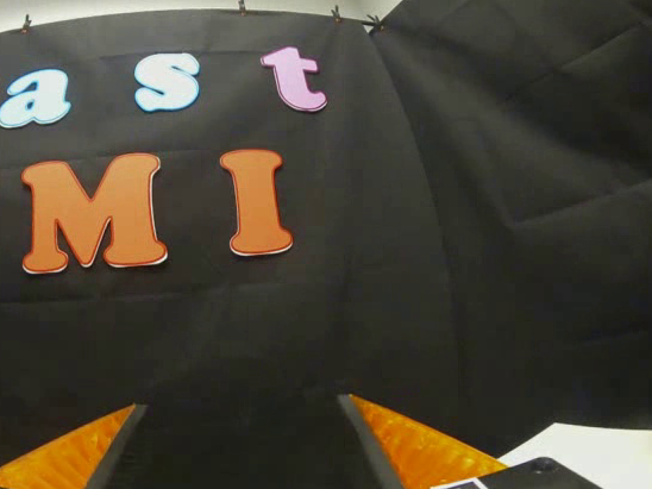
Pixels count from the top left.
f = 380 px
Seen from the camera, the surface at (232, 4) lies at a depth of 122.7 cm.
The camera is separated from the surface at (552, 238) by 84.3 cm.
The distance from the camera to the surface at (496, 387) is 94.9 cm.
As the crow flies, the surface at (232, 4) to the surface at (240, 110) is 69.3 cm.
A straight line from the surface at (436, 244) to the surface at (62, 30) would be 151.5 cm long.
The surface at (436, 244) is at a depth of 111.2 cm.
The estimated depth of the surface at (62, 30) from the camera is 90.3 cm.
